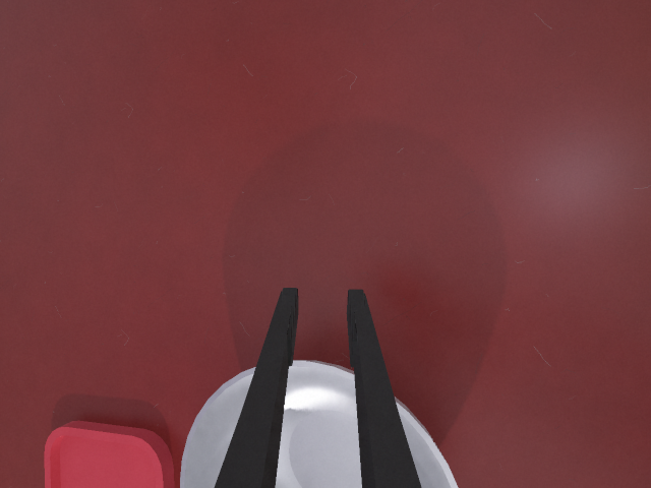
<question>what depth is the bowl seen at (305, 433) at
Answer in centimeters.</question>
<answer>22.9cm</answer>
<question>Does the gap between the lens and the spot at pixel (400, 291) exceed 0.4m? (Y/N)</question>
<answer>N</answer>
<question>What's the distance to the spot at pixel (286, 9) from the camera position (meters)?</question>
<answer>0.242m</answer>
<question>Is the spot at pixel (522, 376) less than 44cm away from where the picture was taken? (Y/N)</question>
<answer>Y</answer>
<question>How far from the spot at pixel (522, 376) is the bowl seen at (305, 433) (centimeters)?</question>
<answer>13.8cm</answer>
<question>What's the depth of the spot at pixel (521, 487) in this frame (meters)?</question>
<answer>0.194m</answer>
